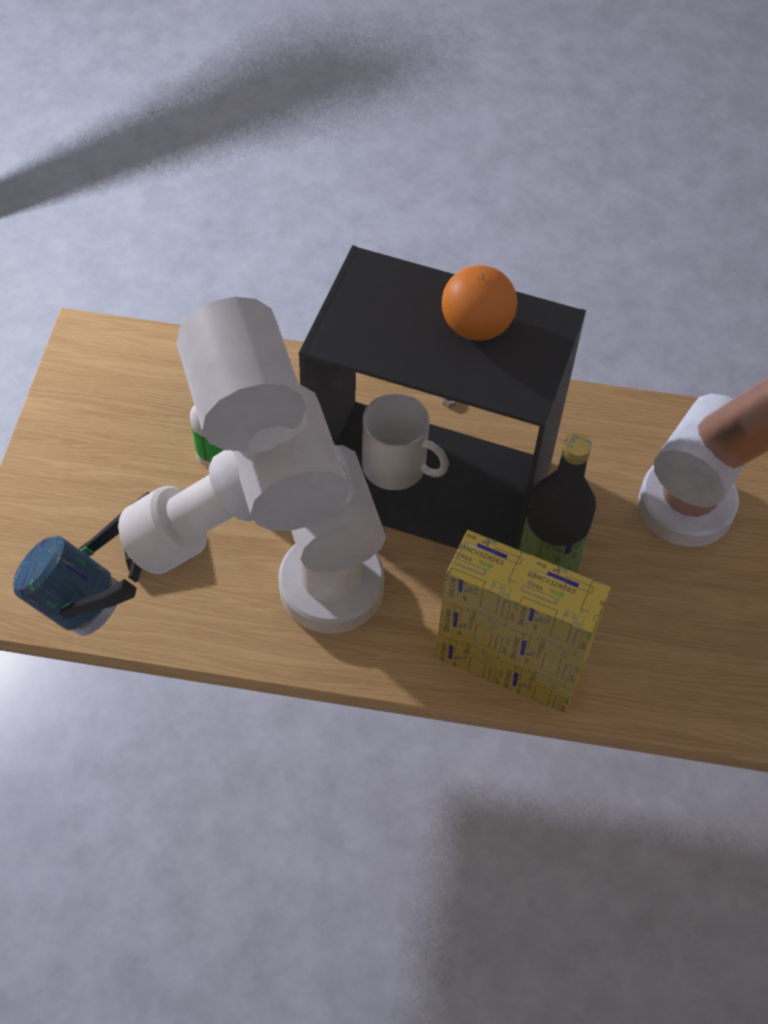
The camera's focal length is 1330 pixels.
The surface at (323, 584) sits 1.59 m from the camera.
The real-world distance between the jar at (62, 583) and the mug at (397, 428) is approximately 0.53 m.
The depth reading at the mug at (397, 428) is 1.77 m.
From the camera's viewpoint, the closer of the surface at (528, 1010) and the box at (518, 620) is the box at (518, 620).
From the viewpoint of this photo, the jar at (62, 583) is 1.44 m away.
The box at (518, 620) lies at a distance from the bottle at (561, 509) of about 0.14 m.
